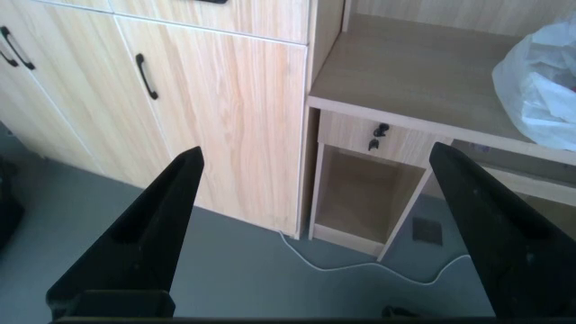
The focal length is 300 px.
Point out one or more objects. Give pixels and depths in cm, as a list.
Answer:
- grey floor (233, 261): 100.5 cm

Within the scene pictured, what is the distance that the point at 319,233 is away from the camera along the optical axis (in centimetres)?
102.9

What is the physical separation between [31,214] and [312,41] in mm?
1194

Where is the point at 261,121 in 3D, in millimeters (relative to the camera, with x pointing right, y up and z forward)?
(-57, 106, 681)

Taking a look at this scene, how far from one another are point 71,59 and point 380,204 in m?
1.000

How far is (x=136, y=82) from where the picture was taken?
0.711m

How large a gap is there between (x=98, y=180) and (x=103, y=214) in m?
0.169

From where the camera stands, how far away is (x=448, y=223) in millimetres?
1101

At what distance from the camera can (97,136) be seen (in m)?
0.942

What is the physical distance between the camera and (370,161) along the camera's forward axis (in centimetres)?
116.1

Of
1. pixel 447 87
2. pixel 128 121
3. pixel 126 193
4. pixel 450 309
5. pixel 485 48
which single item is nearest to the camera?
pixel 447 87

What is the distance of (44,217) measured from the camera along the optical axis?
1.076 m

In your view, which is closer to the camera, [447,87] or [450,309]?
[447,87]

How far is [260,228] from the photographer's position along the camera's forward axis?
3.567ft

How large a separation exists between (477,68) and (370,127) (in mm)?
303

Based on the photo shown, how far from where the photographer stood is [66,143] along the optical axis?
41.17 inches

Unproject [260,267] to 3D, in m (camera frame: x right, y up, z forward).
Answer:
(-0.087, -0.340, 0.997)
